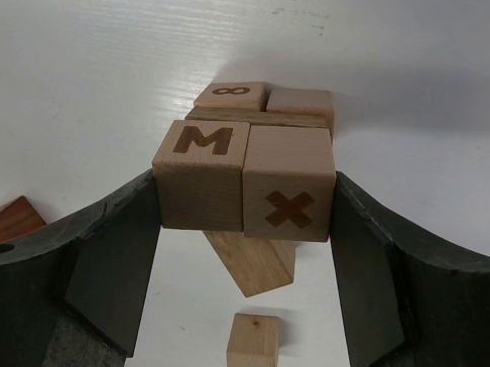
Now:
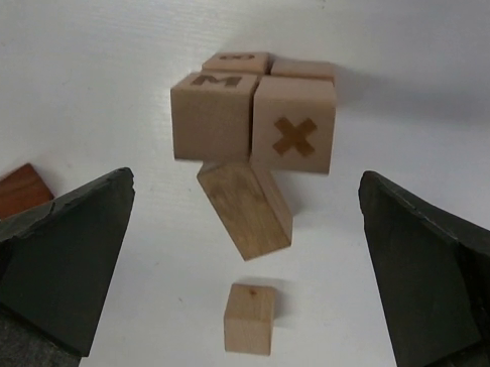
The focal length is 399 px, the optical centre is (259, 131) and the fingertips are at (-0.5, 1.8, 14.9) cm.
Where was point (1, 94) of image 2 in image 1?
out of view
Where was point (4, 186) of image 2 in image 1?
out of view
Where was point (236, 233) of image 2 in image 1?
[236, 270]
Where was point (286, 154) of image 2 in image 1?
[281, 226]
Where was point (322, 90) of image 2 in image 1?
[316, 155]
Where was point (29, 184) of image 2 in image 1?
[23, 218]
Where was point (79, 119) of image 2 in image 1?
[71, 152]
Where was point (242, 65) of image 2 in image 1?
[236, 100]
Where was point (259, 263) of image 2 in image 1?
[260, 297]
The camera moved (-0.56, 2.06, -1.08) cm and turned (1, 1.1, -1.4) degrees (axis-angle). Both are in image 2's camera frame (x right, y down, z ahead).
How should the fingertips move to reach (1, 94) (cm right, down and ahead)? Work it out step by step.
Same point in image 1: out of view, so can't triangulate
Estimated depth ≈ 23.8 cm
Right of the camera ≈ -15.6 cm
Down from the camera ≈ -2.2 cm
Offset = (right, down, depth) − fingertips = (-15.6, -2.2, 23.8) − (-0.5, 1.8, 14.9) = (-15.1, -4.0, 8.9) cm
Between the fingers? no
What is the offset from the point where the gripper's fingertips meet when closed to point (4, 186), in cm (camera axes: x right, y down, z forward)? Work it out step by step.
Same point in image 1: out of view, so can't triangulate
Estimated depth ≈ 23.1 cm
Right of the camera ≈ -15.0 cm
Down from the camera ≈ 3.2 cm
Offset = (right, down, depth) − fingertips = (-15.0, 3.2, 23.1) − (-0.5, 1.8, 14.9) = (-14.5, 1.4, 8.2) cm
Between the fingers? no
